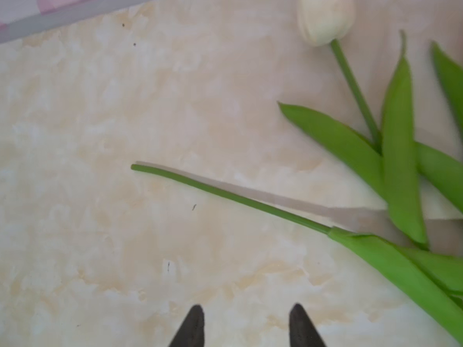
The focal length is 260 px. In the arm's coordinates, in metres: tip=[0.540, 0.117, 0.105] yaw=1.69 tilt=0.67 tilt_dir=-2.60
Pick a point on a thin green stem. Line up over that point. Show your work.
Thin green stem: pixel (229, 196)
Going straight down, the gripper lands at: (281, 267)
Error right in the picture ≈ -0.036 m
Error up in the picture ≈ 0.046 m
Picture right, in the arm's axes = (cos(yaw), sin(yaw)) = (cos(1.69), sin(1.69)) = (-0.119, 0.993)
Picture up, in the arm's axes = (-sin(yaw), cos(yaw)) = (-0.993, -0.119)
Move = error right × picture right + error up × picture up = -0.036 × (-0.119, 0.993) + 0.046 × (-0.993, -0.119) = (-0.041, -0.041) m
New position = tip + move = (0.540, 0.117) + (-0.041, -0.041) = (0.499, 0.076) m
Distance to move = √((-0.041)² + (-0.041)²) = 0.058 m
Lined up before moving (within 0.02 m)? 0.058 ≥ 0.02, so no
